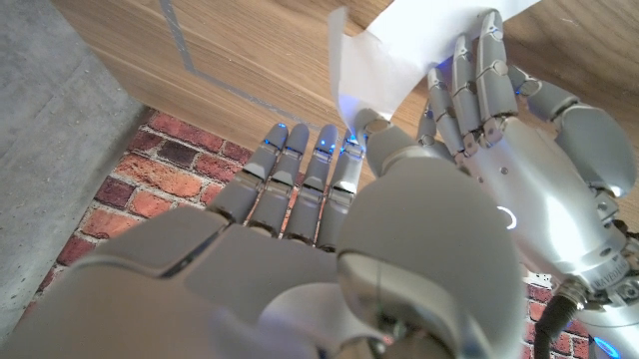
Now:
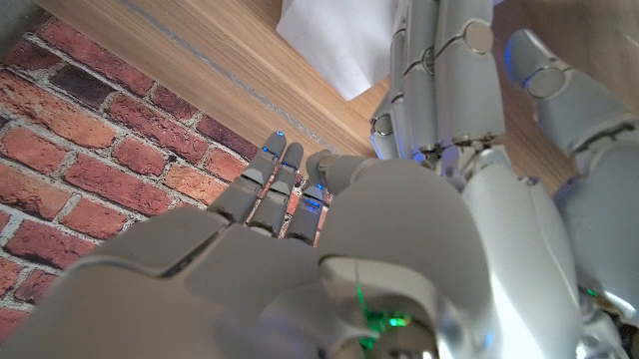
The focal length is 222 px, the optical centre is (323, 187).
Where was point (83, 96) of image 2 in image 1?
[179, 160]
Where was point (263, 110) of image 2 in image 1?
[315, 137]
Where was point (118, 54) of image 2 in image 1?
[199, 125]
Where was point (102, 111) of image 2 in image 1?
[192, 168]
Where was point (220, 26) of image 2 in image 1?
[291, 82]
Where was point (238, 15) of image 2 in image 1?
[306, 71]
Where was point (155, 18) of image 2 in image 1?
[241, 90]
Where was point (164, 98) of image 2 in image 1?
[231, 150]
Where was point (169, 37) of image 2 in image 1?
[248, 100]
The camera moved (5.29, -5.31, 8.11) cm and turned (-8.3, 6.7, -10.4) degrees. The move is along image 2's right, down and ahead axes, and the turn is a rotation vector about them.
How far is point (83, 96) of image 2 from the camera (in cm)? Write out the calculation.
Same point in image 1: (179, 160)
Lens distortion: small, but non-square pixels can throw off triangulation
Estimated depth ~ 43.7 cm
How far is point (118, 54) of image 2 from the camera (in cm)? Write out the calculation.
Same point in image 1: (199, 125)
Lens distortion: small, but non-square pixels can throw off triangulation
Estimated depth ~ 44.6 cm
